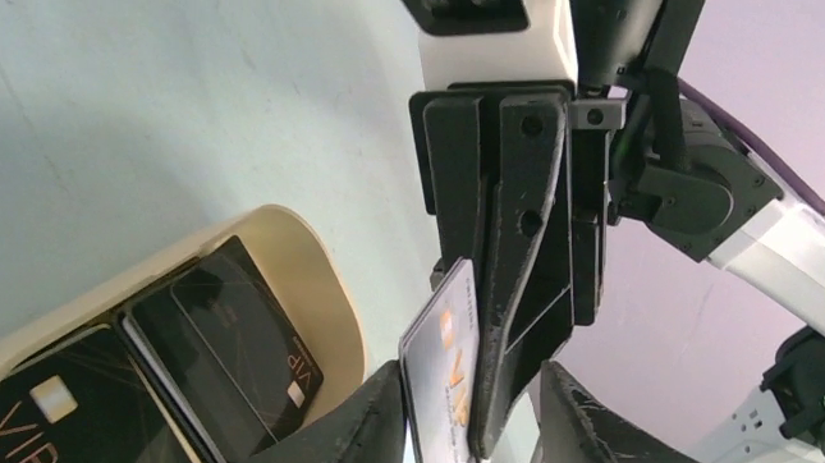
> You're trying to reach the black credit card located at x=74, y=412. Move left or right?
left
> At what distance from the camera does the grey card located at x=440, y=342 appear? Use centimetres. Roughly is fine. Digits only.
15
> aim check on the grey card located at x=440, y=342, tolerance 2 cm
Yep
